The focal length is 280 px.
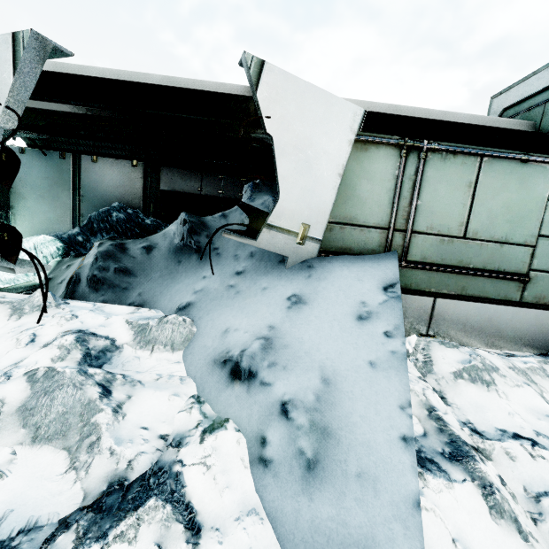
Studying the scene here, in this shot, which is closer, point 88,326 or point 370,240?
point 88,326

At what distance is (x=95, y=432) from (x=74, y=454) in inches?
5.8

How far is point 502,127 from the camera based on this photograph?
4.55m

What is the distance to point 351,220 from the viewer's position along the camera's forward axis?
11.5ft

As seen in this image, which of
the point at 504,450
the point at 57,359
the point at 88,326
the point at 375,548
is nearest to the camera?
the point at 375,548

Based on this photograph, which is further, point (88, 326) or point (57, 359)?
point (88, 326)

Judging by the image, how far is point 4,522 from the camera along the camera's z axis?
58.1 inches

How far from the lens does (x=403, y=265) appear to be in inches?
141

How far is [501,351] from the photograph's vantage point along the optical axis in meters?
3.74

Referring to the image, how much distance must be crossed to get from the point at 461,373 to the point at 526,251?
1.90m

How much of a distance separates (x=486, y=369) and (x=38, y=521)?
373 centimetres

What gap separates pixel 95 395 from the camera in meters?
2.06

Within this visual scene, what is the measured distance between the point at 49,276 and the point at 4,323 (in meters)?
2.46

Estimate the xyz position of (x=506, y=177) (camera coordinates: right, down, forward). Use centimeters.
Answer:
(280, -117, 341)

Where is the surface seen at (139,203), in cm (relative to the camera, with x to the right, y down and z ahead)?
(-346, -183, 724)

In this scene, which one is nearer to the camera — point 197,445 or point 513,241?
point 197,445

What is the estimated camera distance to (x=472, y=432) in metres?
2.39

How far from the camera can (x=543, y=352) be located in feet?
12.5

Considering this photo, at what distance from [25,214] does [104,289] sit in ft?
17.6

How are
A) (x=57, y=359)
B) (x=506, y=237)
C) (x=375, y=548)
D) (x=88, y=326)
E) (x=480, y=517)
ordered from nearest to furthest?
(x=375, y=548), (x=480, y=517), (x=57, y=359), (x=88, y=326), (x=506, y=237)

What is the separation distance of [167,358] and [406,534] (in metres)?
2.29

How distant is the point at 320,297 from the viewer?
302cm

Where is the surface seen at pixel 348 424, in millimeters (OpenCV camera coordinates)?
(485, 983, 1873)
